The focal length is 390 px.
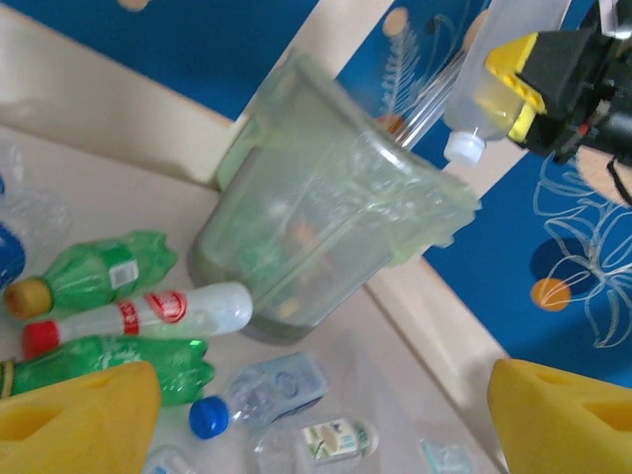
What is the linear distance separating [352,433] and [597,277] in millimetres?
545

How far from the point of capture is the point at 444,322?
0.813m

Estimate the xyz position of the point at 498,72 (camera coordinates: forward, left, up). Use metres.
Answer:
(0.308, -0.145, 0.131)

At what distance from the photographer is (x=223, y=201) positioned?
0.479 m

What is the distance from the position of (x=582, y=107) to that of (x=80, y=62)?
1.862ft

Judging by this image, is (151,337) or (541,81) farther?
(151,337)

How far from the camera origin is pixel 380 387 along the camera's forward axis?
0.596 meters

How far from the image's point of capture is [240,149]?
692 millimetres

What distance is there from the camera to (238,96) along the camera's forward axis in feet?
2.137

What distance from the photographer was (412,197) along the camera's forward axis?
14.78 inches

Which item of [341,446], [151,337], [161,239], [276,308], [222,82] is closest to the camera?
[151,337]

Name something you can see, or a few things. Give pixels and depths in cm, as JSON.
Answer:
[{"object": "white bottle", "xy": [189, 309], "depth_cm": 37.1}]

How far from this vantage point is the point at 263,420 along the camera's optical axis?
1.131ft

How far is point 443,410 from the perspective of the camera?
673mm

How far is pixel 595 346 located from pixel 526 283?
0.146m

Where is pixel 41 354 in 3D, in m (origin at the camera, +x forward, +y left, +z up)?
(0.267, 0.191, -0.082)

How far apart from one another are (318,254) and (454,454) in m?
0.400

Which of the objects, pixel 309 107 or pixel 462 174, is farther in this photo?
pixel 462 174
